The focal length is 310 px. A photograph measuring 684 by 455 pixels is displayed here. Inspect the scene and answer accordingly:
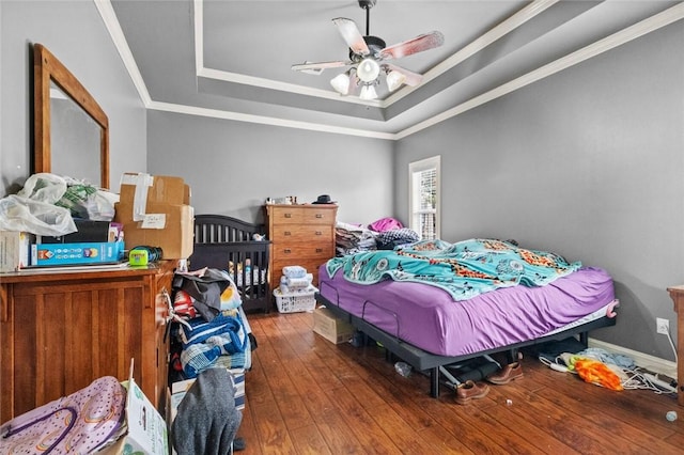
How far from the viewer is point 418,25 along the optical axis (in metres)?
2.87

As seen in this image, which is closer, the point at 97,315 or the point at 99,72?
the point at 97,315

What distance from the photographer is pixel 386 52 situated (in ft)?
8.13

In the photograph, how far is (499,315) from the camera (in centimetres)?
193

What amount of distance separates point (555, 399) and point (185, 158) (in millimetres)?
4375

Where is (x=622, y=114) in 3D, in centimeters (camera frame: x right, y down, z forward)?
(222, -89, 248)

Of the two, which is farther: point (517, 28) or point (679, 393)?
point (517, 28)

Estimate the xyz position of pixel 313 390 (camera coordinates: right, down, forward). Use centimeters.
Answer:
(-18, 106, 204)

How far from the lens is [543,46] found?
263cm

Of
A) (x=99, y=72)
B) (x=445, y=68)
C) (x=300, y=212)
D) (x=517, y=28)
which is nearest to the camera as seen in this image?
(x=99, y=72)

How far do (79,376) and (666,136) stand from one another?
11.8 feet

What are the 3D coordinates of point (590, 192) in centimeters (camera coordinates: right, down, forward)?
(213, -30, 268)

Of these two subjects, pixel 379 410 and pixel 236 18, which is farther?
pixel 236 18

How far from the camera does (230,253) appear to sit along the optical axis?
3.73 metres

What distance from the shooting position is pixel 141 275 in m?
1.07

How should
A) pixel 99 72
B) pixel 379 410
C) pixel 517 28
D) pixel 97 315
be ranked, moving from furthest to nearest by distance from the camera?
pixel 517 28, pixel 99 72, pixel 379 410, pixel 97 315

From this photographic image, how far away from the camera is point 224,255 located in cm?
370

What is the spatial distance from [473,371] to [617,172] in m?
1.97

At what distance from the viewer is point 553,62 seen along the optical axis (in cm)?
290

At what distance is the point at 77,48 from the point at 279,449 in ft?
7.92

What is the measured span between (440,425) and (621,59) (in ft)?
9.93

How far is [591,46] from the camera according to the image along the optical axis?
2615 millimetres

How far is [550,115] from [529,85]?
420mm
